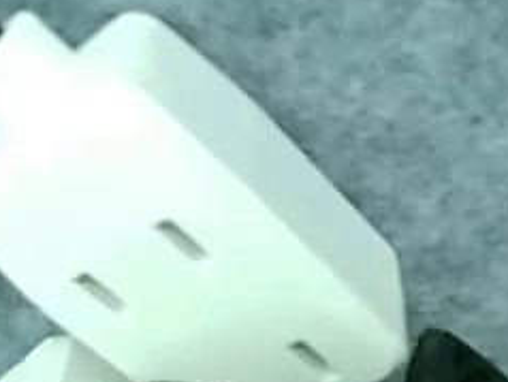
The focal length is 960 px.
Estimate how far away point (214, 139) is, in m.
0.132
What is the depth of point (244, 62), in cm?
15.3
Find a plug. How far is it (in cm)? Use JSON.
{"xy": [129, 186], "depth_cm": 13.0}
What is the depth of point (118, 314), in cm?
14.3
